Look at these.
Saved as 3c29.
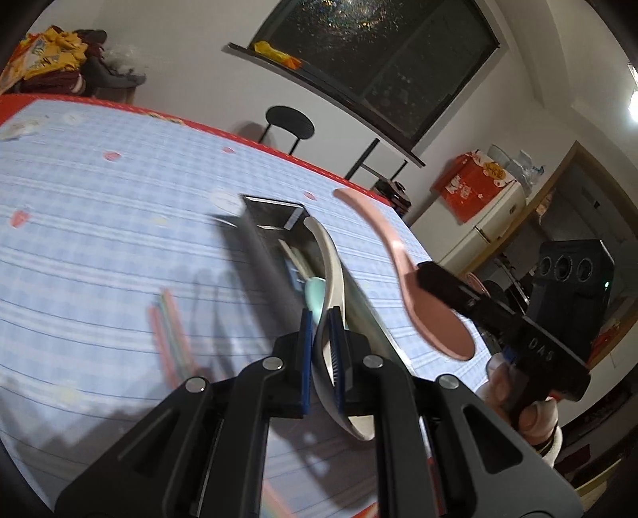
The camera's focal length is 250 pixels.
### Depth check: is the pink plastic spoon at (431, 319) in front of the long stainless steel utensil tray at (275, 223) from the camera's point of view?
yes

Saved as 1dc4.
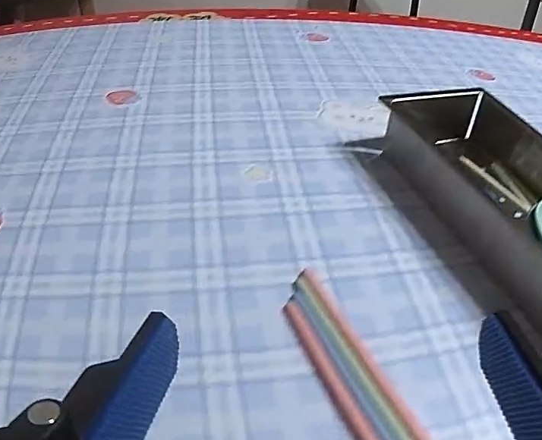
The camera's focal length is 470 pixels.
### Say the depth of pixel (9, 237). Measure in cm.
23.9 centimeters

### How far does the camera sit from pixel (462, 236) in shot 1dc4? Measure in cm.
25.4 centimeters

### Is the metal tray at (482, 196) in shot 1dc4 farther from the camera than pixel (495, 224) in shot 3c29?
no

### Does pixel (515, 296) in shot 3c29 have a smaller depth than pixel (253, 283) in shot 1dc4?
no

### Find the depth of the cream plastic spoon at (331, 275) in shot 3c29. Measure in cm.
13.8 centimeters

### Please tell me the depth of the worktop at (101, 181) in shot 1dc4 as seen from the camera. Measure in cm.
28.0 centimeters

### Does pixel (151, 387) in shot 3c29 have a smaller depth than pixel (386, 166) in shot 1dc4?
yes

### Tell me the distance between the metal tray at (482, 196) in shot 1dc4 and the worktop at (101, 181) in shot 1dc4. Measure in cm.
22.3 centimeters

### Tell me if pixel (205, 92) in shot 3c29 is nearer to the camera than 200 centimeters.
yes

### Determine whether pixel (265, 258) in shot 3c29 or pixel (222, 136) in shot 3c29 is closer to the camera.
pixel (265, 258) in shot 3c29

